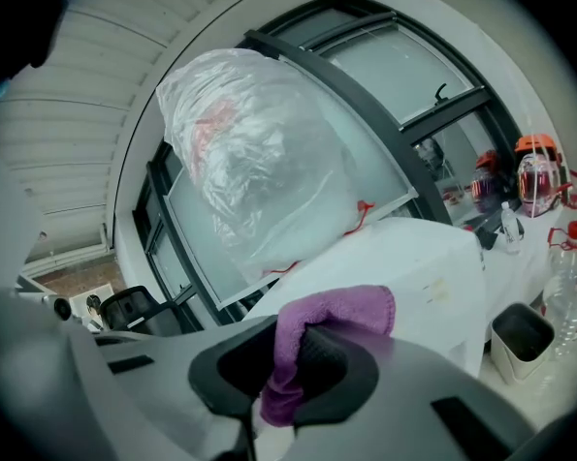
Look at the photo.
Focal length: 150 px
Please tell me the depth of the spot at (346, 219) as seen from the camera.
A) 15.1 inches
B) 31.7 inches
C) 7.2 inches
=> C
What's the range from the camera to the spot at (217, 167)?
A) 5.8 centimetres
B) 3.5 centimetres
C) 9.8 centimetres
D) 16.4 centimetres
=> D
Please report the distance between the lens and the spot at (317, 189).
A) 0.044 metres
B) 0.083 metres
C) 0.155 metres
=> C
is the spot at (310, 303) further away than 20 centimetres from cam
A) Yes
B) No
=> B
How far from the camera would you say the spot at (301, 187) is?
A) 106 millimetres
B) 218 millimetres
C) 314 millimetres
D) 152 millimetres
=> D
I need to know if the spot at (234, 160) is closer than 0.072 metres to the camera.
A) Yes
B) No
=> B
